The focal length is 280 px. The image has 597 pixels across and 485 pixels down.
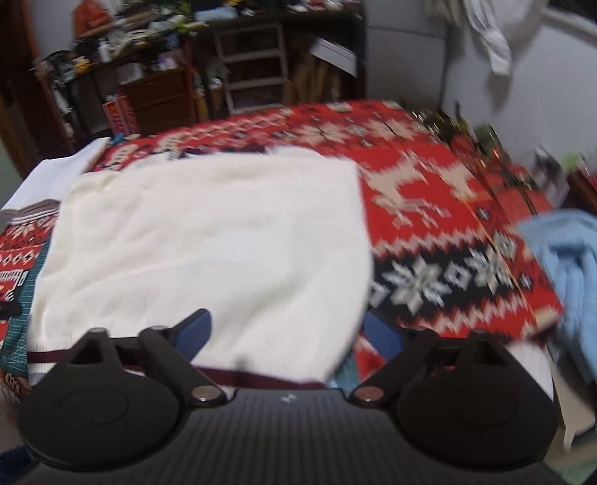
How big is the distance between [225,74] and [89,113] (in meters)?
1.424

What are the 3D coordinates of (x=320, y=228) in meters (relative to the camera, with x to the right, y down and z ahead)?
(0.030, -0.016, 0.262)

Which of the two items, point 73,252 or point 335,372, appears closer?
point 335,372

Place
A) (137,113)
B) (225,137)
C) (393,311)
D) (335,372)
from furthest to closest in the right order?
(137,113)
(225,137)
(393,311)
(335,372)

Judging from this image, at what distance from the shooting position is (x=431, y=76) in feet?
4.260

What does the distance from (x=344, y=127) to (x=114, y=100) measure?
1.991m

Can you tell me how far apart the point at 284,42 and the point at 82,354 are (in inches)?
77.82

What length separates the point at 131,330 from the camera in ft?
0.720

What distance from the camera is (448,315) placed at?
8.34 inches

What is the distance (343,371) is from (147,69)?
2071 millimetres

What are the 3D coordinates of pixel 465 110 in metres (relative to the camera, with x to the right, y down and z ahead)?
(1.047, -0.803, 1.256)

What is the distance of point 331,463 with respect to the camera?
0.035m

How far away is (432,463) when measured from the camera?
3.2 centimetres

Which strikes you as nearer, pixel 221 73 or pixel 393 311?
pixel 393 311

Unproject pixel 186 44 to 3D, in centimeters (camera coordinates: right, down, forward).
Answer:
(-61.5, -121.3, 125.9)

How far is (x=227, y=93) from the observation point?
5.666 ft

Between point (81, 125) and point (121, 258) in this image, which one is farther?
point (81, 125)

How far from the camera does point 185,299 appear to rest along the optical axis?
236 millimetres

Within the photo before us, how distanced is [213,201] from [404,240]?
210 mm

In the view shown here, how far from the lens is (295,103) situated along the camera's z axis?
1.627m

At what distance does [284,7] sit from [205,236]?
154.2 centimetres

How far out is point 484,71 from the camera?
3.107 ft

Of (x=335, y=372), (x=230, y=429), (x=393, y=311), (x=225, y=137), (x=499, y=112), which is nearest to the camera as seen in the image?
(x=230, y=429)
